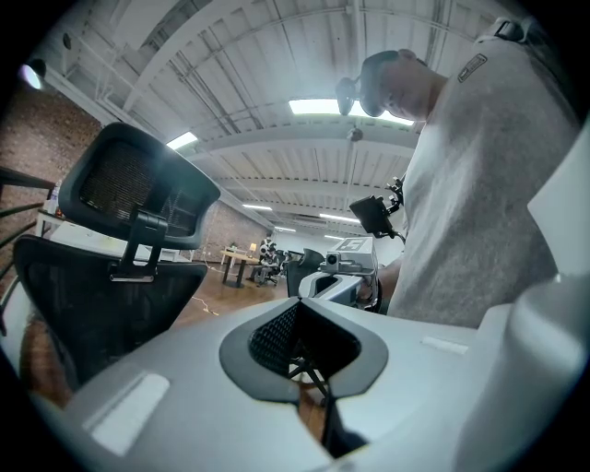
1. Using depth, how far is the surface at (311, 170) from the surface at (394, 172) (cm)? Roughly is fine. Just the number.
174
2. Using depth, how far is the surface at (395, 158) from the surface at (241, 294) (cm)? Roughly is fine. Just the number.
395
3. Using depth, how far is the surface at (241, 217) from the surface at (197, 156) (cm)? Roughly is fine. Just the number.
340
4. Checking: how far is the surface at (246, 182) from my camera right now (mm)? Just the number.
3998
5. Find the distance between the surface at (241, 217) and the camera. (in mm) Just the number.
5765
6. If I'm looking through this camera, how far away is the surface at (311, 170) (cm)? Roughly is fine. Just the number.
296
